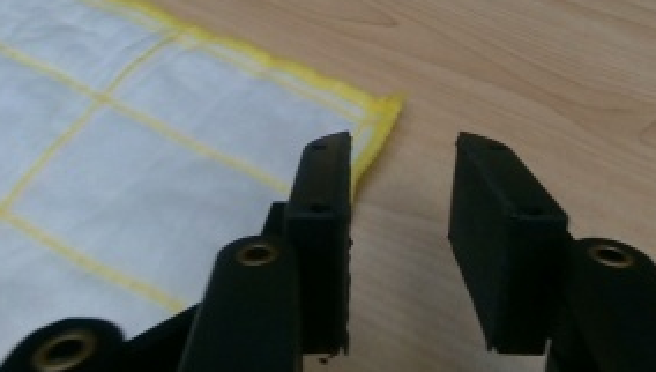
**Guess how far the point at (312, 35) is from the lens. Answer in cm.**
~19.7 cm

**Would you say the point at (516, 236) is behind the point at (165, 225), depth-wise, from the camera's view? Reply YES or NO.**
NO

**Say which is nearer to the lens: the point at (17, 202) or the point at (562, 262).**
the point at (562, 262)

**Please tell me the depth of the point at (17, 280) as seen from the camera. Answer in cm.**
~14.7 cm

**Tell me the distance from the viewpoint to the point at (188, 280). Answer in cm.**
~14.8 cm

